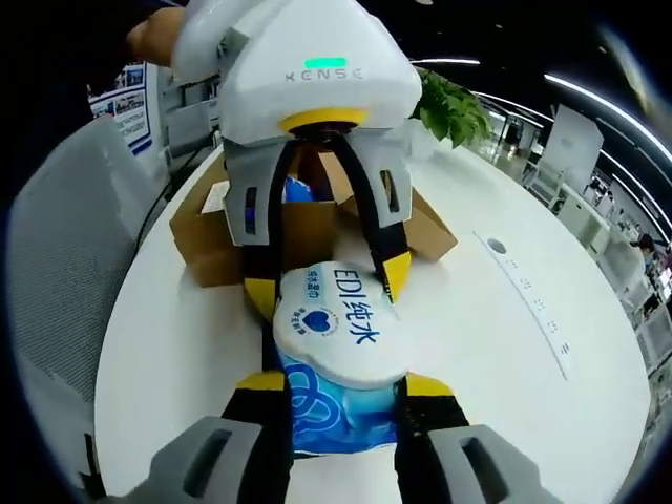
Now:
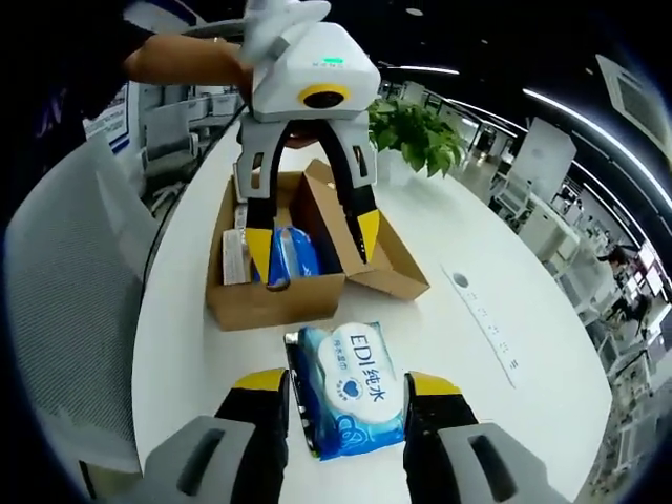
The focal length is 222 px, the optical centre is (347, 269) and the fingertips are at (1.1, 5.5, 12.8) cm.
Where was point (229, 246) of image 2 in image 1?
[215, 194]
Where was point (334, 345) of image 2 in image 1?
[307, 275]
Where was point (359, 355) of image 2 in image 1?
[343, 287]
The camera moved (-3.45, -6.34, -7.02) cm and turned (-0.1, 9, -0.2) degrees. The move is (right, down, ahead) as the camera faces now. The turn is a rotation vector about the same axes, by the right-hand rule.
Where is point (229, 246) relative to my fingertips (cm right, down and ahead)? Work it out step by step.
In image 1: (215, 194)
Lens distortion: too large to triangulate
Depth by eye ~ 27.1 cm
Right of the camera ~ -16.1 cm
Down from the camera ~ -3.2 cm
Offset = (right, down, depth) - fingertips = (-16.1, -3.2, 27.1) - (1.1, 5.5, 12.8) = (-17.2, -8.7, 14.3) cm
Between the fingers? no
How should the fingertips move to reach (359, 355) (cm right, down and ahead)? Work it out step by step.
In image 1: (343, 287)
Lens distortion: too large to triangulate
Depth by eye ~ 21.0 cm
Right of the camera ~ 1.2 cm
Down from the camera ~ 8.6 cm
Offset = (right, down, depth) - fingertips = (1.2, 8.6, 21.0) - (1.1, 5.5, 12.8) = (0.1, 3.1, 8.2) cm
Between the fingers? no
